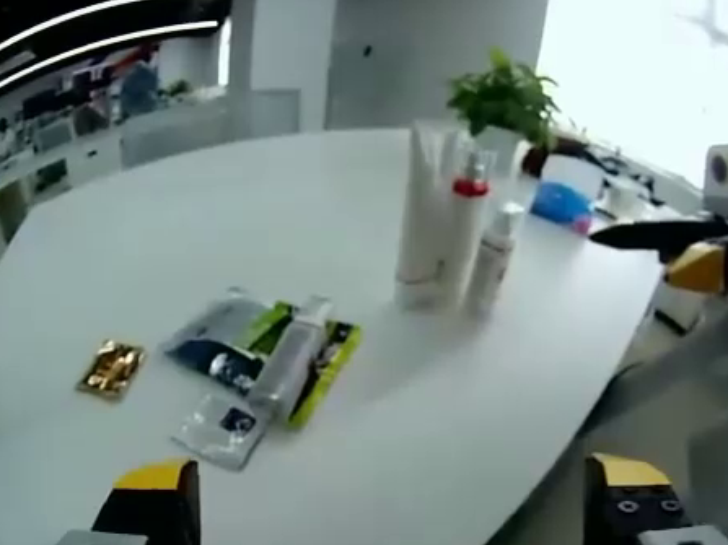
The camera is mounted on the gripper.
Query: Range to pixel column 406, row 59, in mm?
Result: 2553
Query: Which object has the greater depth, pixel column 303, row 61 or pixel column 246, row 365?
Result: pixel column 303, row 61
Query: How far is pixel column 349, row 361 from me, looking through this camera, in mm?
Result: 285
